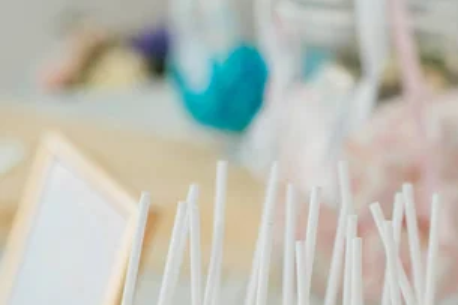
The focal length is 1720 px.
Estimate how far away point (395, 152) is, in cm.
92.7
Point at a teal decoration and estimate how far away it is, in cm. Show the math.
Position in the image: (227, 90)
Edge pixels: (192, 116), (265, 63)
Size in the image = √((265 - 192)² + (116 - 63)²) = 90 px
True size ≈ 6.5 cm
Distance from the camera = focal length × true size / size in the image = 1720 × 6.5 / 90 = 124.2 cm
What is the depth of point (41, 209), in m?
0.941
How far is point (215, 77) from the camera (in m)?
1.264
